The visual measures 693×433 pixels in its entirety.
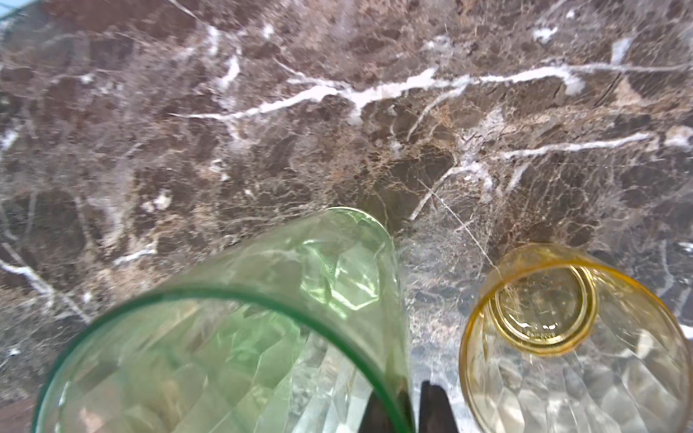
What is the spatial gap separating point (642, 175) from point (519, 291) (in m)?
0.094

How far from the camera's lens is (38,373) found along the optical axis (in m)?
0.383

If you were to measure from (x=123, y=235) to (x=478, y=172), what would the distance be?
10.99 inches

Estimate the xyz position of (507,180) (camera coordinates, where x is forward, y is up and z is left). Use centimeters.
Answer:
(21.8, 2.0, -9.9)

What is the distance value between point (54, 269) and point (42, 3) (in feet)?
0.664

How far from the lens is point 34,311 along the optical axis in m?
0.375

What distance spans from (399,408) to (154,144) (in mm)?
289

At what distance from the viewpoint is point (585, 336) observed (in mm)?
209

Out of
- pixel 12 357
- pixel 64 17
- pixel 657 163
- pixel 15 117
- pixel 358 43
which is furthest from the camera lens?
pixel 12 357

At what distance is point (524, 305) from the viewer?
0.728 feet

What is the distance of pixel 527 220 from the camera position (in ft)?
0.711

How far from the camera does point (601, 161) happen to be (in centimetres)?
19.7

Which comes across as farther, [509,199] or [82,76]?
[82,76]

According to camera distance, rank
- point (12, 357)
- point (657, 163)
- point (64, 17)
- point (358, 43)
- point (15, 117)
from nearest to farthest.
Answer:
point (657, 163), point (358, 43), point (64, 17), point (15, 117), point (12, 357)

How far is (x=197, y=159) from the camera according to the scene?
29.7 cm

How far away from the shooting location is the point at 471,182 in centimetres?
22.6

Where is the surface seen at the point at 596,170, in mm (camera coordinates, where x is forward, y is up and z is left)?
(199, 24, -145)

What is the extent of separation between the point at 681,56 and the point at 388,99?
6.58 inches

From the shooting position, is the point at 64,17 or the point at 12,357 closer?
the point at 64,17

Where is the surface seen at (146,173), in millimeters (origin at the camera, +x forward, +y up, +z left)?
(315, 32, 150)

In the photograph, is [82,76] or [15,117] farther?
[15,117]

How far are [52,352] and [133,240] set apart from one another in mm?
132

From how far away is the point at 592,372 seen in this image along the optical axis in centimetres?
21.2
